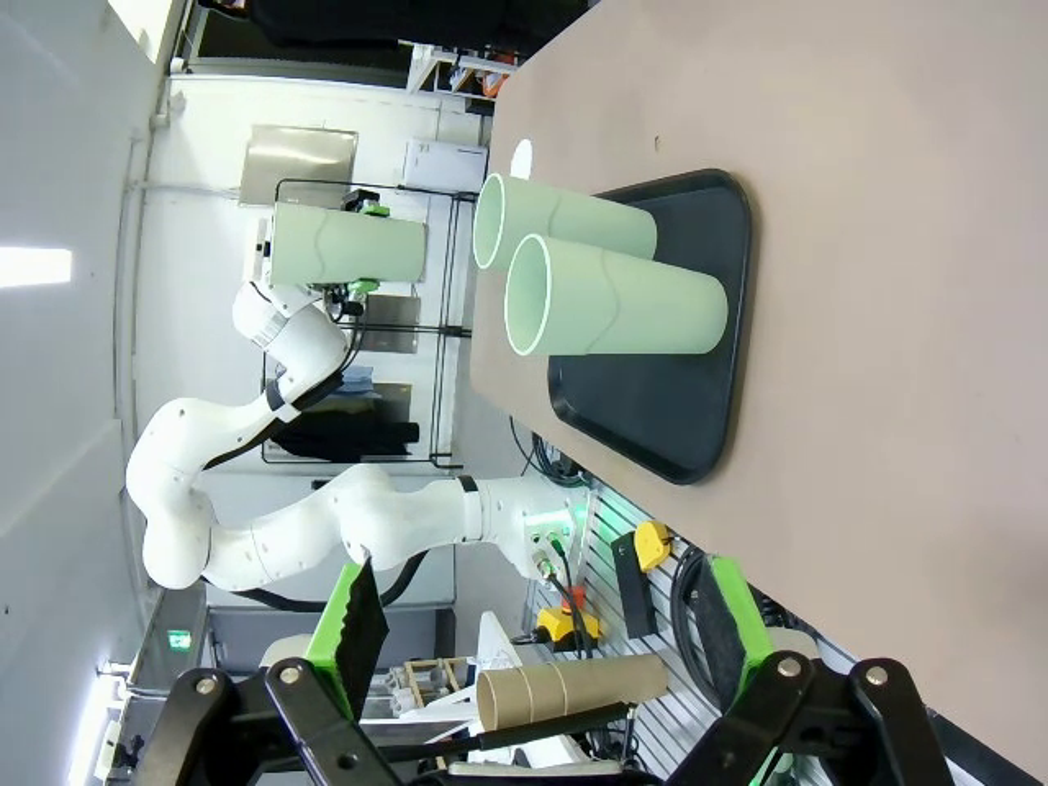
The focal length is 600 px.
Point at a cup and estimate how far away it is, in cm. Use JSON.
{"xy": [514, 208], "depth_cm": 47.1}
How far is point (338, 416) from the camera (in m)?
4.137
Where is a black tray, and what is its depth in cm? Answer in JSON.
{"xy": [657, 408], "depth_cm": 53.7}
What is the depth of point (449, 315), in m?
4.345
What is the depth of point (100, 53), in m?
2.184
